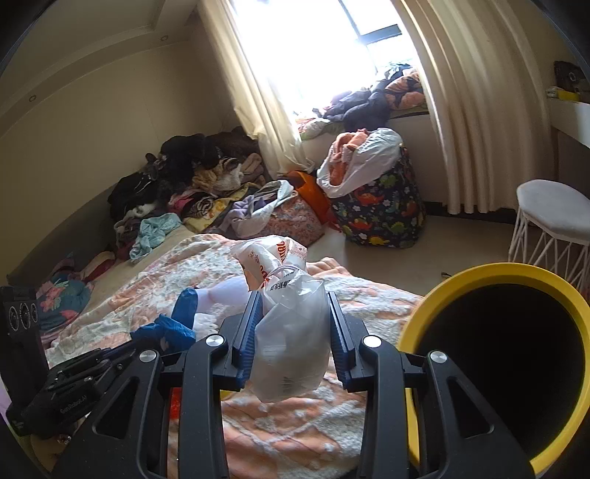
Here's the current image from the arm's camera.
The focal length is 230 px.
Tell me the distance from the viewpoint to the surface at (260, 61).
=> 1.271 meters
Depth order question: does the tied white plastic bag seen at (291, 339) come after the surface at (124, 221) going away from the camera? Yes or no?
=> no
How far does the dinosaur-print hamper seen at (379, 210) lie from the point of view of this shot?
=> 1.007 meters
